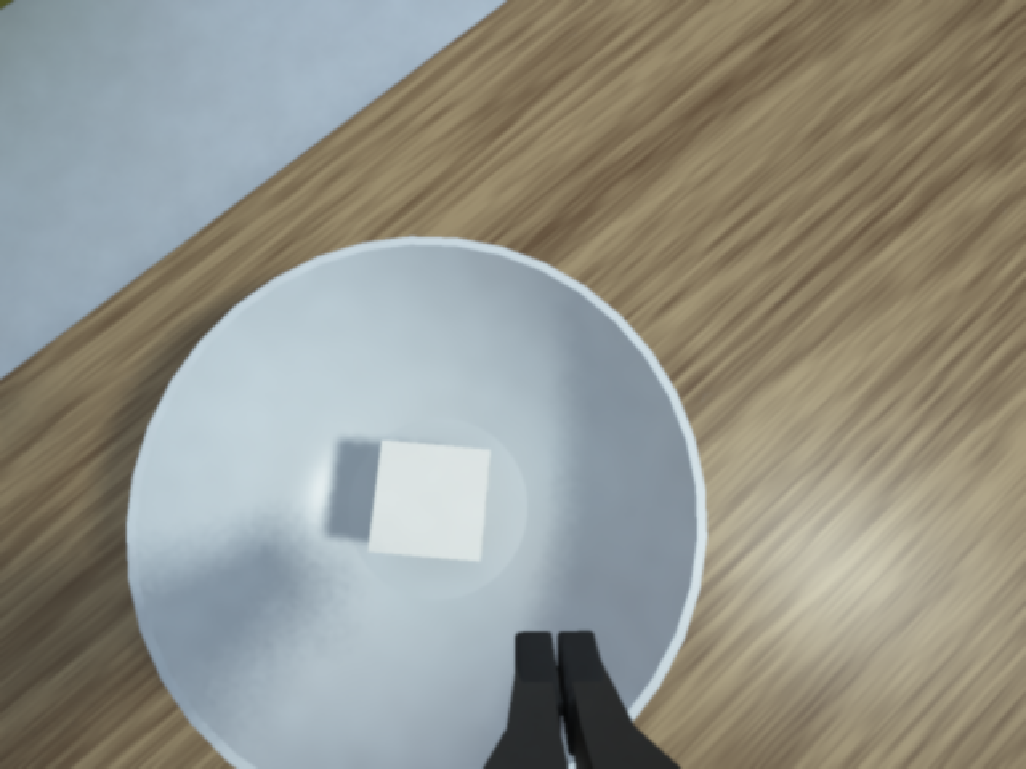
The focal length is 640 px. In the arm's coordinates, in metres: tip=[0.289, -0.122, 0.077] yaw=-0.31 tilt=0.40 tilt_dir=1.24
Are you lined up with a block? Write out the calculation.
Block: at (430, 500)
Going straight down, the gripper lands at: (521, 571)
Gap right in the picture ≈ -0.034 m
Gap up in the picture ≈ 0.030 m
Picture right, in the arm's axes = (cos(yaw), sin(yaw)) = (cos(-0.31), sin(-0.31)) = (0.952, -0.305)
Picture up, in the arm's axes = (-sin(yaw), cos(yaw)) = (0.305, 0.952)
Move = gap right * picture right + gap up * picture up = -0.034 * (0.952, -0.305) + 0.030 * (0.305, 0.952) = (-0.023, 0.039) m
New position = tip + move = (0.289, -0.122) + (-0.023, 0.039) = (0.266, -0.083) m
Length of the move = sqrt((-0.023)^2 + 0.039^2) = 0.045 m
Lined up (within 0.02 m)? 0.045 >= 0.02, so no
